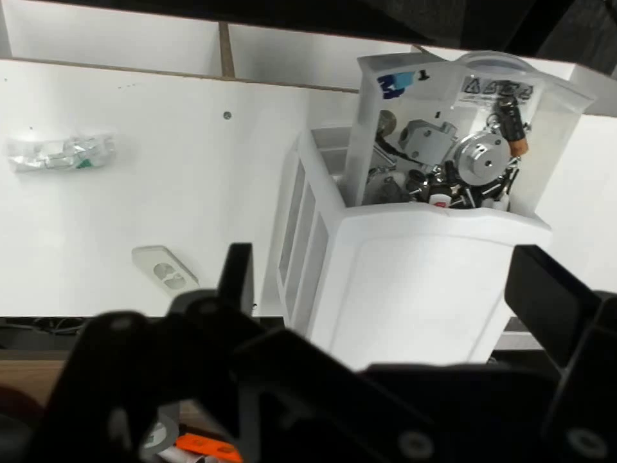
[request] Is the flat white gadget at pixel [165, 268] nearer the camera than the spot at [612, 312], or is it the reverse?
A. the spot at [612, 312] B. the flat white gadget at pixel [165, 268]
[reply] A. the spot at [612, 312]
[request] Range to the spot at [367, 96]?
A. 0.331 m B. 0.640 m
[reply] A. 0.331 m
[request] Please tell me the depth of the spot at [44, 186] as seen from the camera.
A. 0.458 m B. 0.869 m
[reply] A. 0.458 m
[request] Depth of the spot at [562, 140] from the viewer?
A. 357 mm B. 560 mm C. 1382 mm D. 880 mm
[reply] A. 357 mm
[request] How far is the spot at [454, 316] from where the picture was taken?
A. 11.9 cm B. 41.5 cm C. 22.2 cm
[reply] B. 41.5 cm
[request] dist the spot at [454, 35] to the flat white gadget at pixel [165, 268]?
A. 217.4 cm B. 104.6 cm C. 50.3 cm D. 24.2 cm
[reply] B. 104.6 cm
